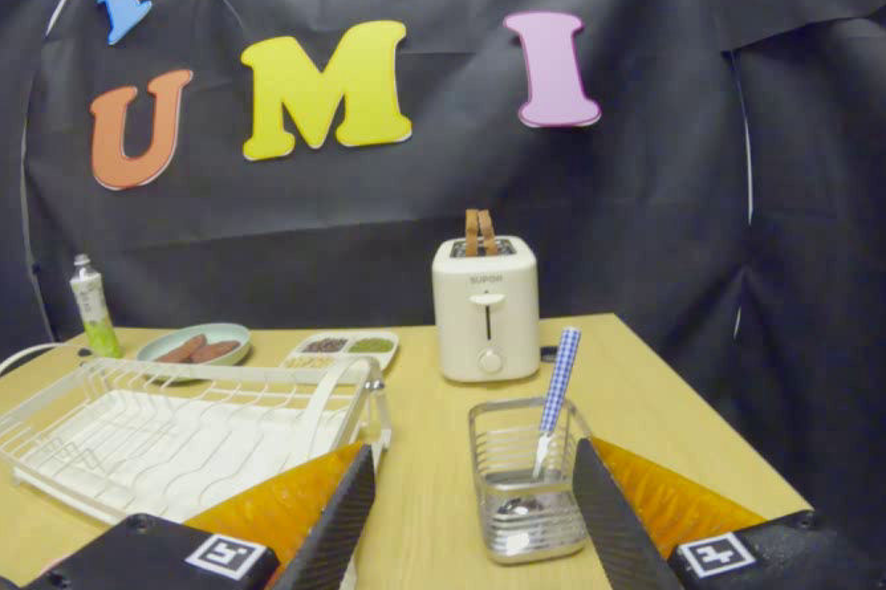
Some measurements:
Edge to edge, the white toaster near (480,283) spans 12.3 centimetres.
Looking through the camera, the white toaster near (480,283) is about 48.4 centimetres away.
